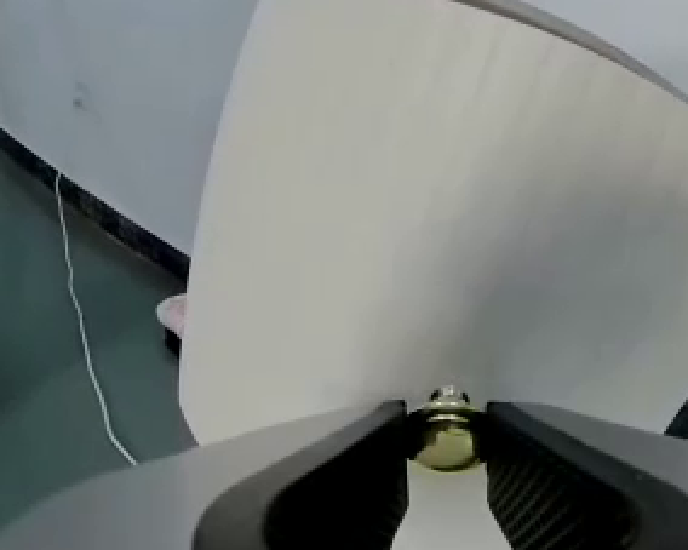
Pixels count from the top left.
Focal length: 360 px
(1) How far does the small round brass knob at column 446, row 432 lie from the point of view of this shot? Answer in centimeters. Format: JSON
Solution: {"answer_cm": 10.3}
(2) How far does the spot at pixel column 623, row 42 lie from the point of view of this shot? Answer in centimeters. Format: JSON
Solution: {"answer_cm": 54.3}
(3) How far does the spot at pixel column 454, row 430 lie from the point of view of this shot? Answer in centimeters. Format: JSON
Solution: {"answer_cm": 10.2}
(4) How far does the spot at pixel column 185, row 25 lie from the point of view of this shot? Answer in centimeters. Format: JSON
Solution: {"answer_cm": 96.8}
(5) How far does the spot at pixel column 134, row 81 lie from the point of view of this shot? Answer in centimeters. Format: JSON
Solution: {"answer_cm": 109.3}
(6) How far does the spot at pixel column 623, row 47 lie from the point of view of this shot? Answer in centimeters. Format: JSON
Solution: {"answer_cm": 54.6}
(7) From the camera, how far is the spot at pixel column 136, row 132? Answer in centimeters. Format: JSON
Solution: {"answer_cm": 112.9}
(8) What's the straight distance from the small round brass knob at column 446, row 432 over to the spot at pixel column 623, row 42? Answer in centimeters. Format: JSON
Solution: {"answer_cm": 90.5}
